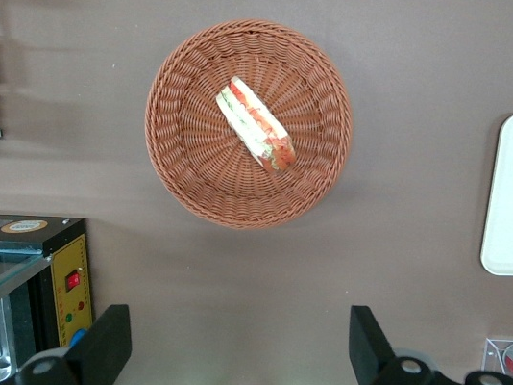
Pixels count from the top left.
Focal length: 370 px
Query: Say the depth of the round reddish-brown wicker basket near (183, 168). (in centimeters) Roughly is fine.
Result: approx. 57 centimeters
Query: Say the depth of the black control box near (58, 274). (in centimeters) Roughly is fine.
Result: approx. 55 centimeters
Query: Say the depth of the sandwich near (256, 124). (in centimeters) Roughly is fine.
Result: approx. 48 centimeters
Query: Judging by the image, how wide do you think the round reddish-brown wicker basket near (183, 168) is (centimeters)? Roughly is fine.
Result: approx. 29 centimeters
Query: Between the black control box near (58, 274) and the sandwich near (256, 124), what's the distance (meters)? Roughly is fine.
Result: approx. 0.37 meters
